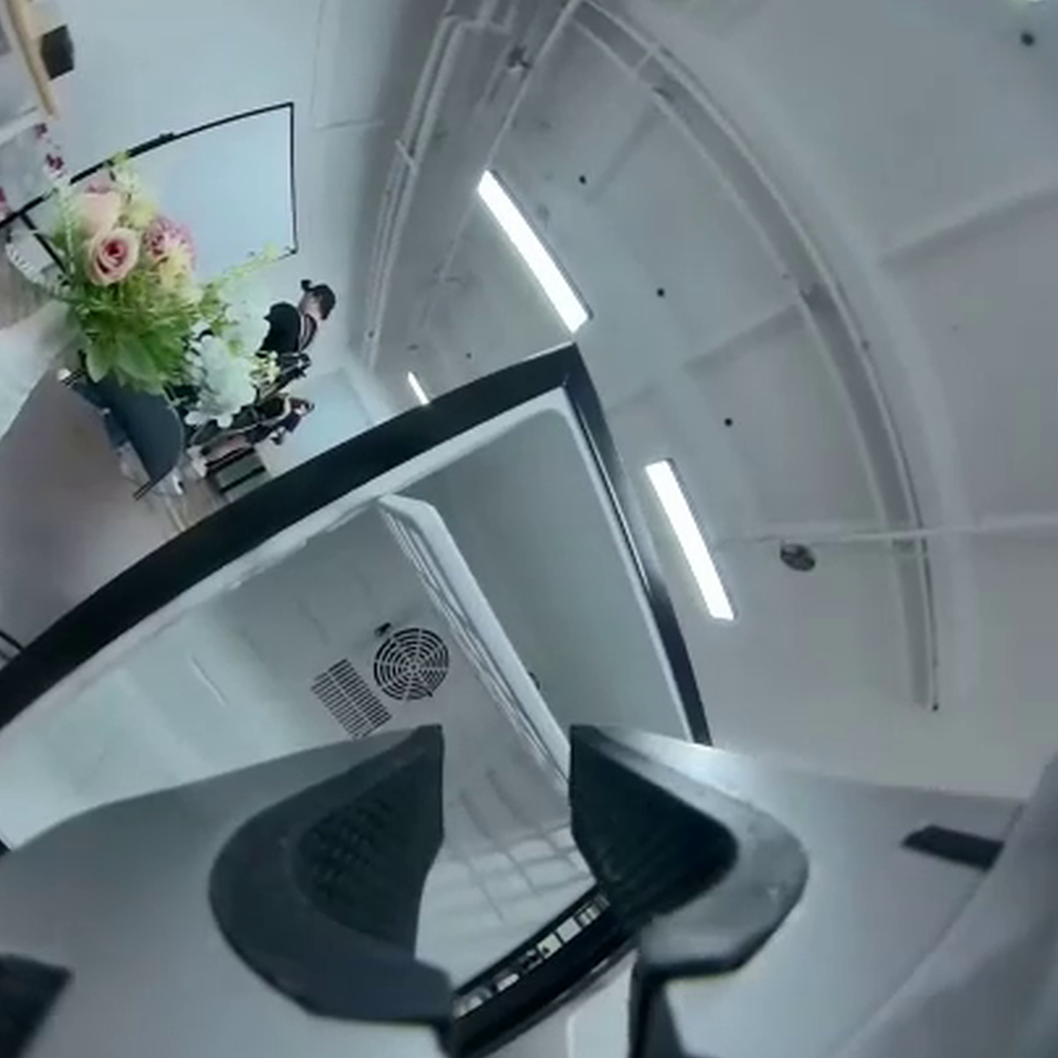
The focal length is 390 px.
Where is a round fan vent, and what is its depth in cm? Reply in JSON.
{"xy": [415, 658], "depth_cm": 40.0}
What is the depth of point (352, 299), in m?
4.397
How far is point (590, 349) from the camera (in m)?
3.335
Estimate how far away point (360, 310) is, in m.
4.710
